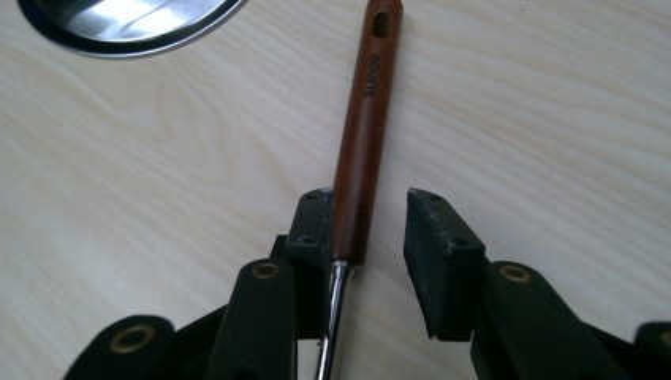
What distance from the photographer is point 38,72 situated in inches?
7.18

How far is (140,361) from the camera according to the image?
0.050m

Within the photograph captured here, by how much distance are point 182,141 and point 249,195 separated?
44 mm

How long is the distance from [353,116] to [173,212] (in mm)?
92

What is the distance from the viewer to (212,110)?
0.554 ft

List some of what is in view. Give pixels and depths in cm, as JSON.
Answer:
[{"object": "brown wooden handle", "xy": [364, 111], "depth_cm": 14.9}]

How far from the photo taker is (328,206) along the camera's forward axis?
3.54 inches

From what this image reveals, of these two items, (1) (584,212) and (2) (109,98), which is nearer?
(1) (584,212)

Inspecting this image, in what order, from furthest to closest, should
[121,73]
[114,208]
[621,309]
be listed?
[121,73], [114,208], [621,309]

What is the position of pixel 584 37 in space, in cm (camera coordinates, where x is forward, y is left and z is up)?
(16.5, -12.0, 7.3)

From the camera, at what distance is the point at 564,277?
137 millimetres

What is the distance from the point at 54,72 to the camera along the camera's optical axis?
0.182 m

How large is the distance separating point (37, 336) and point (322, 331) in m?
0.144

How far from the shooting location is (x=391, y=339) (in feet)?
0.444

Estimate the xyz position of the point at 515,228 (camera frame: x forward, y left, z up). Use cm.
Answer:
(14.3, -7.5, -1.6)

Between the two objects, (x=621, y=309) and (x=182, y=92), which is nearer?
(x=621, y=309)

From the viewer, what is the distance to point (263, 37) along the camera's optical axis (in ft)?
0.585

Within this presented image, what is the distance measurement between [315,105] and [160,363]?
0.438ft
